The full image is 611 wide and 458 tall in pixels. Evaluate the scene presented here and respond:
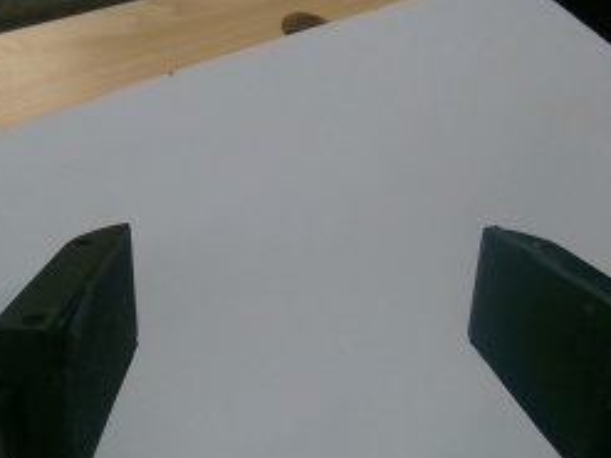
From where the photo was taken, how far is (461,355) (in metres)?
0.293

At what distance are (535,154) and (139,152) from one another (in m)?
0.281

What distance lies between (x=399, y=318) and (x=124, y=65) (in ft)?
0.845

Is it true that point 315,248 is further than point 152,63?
No

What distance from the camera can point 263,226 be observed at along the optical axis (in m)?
0.305

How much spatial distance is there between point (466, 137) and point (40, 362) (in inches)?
14.76

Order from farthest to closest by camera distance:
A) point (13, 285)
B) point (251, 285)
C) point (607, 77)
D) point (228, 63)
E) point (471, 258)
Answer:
point (607, 77), point (228, 63), point (471, 258), point (251, 285), point (13, 285)

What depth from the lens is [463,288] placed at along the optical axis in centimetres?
32.0

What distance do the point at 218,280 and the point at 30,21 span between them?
1.373 m

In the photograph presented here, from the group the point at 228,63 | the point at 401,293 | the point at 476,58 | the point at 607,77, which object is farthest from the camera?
the point at 607,77

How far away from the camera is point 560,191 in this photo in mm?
393

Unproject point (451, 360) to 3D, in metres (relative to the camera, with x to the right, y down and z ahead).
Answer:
(0.076, 0.070, 0.289)

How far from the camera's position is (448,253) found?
1.089ft

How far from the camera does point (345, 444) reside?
247 millimetres

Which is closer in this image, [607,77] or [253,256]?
[253,256]

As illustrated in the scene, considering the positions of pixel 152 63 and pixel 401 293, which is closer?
pixel 401 293

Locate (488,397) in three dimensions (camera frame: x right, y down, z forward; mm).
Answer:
(93, 87, 283)

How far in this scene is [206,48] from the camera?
41.1cm

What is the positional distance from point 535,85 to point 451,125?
10.8 cm

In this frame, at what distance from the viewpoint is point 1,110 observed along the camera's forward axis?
32.3cm

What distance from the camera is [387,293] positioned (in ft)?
0.993

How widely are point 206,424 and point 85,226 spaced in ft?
0.399

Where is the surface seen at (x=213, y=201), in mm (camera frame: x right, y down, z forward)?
(-53, -16, 305)
